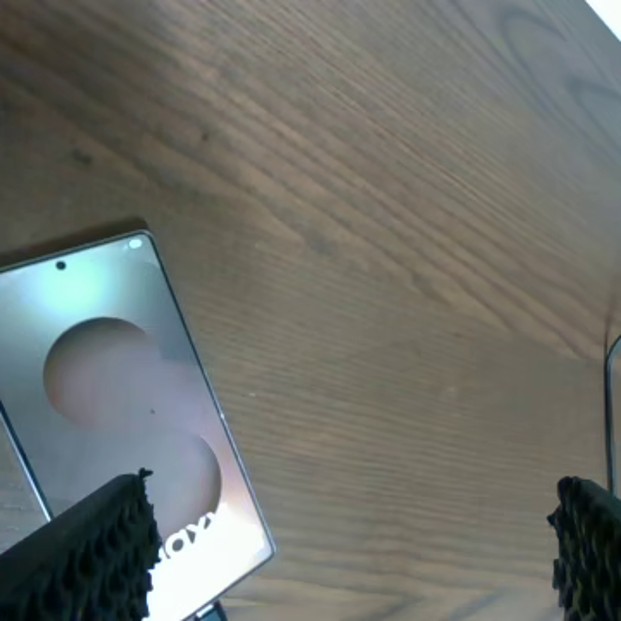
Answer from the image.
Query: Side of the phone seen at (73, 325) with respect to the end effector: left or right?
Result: left
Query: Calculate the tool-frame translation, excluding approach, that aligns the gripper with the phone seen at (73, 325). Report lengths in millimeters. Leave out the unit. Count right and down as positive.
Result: (-115, 29)
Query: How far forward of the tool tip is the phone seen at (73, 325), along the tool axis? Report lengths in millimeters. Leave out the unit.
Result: 122
